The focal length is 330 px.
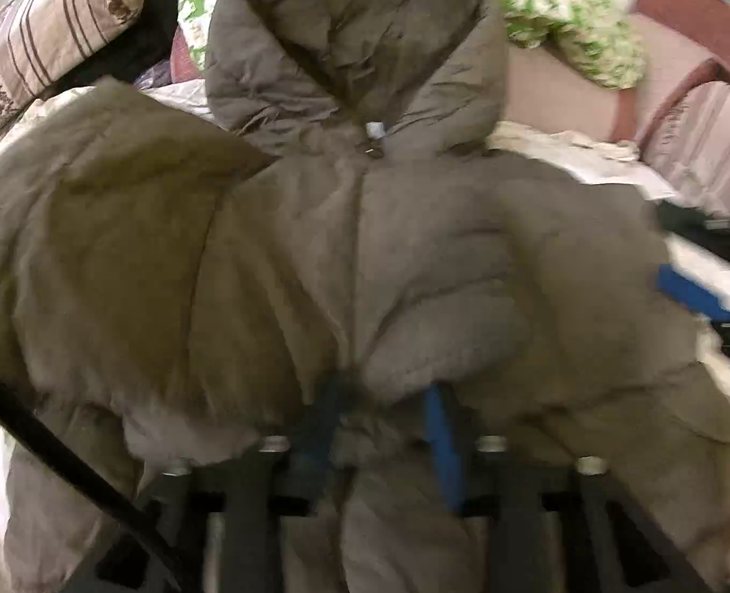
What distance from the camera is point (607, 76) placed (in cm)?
32.3

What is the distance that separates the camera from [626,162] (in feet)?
1.40

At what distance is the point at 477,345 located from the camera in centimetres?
12.5

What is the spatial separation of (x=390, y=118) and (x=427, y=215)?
0.20 metres

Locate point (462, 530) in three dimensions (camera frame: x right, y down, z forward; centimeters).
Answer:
(3.8, 9.4, 10.4)

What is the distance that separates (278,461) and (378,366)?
58 millimetres

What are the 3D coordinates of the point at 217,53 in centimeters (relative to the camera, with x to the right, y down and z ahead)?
(-13.0, -20.6, 20.4)

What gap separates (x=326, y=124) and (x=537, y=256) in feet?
0.63

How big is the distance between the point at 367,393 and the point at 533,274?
0.11 m

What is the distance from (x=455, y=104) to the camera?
0.26m

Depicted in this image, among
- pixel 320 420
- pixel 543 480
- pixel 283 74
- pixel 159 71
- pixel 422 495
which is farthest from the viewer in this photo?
pixel 159 71

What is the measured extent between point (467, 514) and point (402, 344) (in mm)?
69

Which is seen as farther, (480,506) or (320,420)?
(320,420)

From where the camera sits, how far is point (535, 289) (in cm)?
15.5

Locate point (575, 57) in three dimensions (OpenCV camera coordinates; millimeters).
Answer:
(301, -352, 312)

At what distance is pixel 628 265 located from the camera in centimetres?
17.9

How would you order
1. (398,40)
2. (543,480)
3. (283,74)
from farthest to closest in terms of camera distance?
(398,40) > (283,74) > (543,480)

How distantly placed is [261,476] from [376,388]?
0.06m

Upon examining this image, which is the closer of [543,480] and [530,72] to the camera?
[543,480]

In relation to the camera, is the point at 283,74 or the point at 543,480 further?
the point at 283,74

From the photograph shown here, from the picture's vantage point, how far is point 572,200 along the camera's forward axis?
8.18 inches

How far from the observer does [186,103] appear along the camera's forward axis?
0.31 metres

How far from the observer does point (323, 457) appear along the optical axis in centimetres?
7.8
